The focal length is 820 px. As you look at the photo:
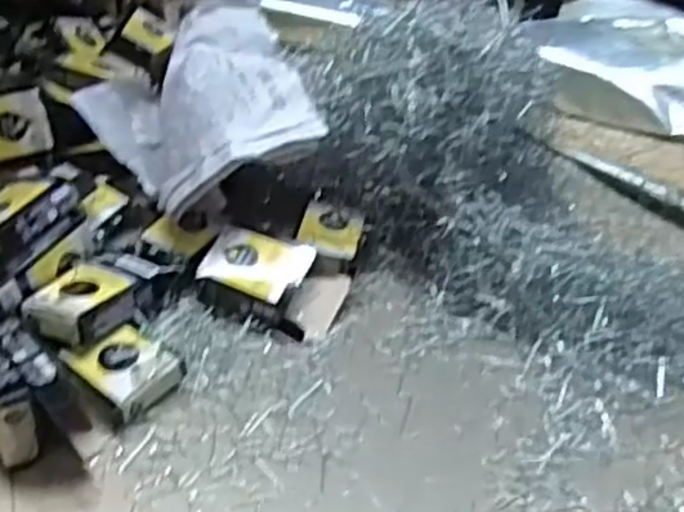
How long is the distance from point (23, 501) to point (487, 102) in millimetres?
390

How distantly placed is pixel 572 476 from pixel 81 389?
0.978ft

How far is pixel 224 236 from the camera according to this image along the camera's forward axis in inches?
22.88

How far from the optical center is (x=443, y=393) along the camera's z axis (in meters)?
0.534

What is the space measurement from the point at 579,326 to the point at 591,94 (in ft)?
1.078

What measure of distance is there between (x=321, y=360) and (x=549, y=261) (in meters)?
0.171

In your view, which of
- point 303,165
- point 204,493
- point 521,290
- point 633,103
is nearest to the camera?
point 204,493

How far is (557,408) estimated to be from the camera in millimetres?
529

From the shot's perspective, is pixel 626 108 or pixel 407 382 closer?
pixel 407 382

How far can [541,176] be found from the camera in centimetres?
61.1

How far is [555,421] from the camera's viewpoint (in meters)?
0.522

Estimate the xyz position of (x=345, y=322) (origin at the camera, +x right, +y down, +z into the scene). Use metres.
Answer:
(0.003, 0.047, 0.579)

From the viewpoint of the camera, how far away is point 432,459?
1.618ft

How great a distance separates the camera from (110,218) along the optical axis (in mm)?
601

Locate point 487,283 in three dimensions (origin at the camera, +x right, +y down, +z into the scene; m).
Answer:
(0.103, 0.020, 0.589)

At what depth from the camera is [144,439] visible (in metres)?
0.488

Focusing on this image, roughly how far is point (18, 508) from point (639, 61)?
70.5 centimetres

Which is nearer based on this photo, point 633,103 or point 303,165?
point 303,165

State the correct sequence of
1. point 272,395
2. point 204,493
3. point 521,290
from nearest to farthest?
point 204,493, point 272,395, point 521,290

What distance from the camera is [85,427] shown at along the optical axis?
48.5 centimetres

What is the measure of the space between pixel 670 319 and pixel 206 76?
1.238 feet

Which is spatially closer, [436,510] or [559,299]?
[436,510]

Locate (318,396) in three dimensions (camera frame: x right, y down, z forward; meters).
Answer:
(-0.015, 0.090, 0.524)
